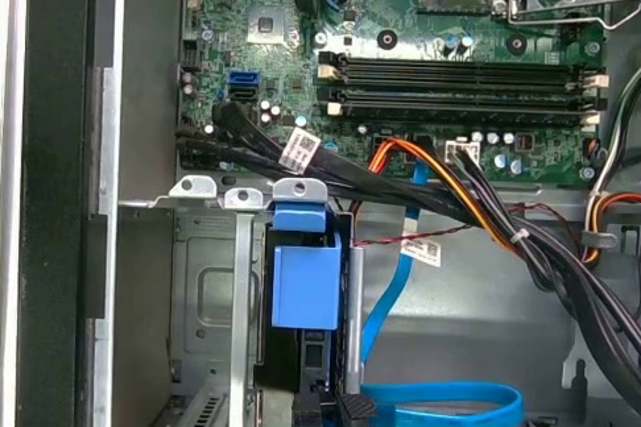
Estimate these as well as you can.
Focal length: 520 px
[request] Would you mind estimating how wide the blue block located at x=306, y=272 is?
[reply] about 21 millimeters
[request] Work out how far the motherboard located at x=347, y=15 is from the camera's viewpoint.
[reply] about 306 millimeters
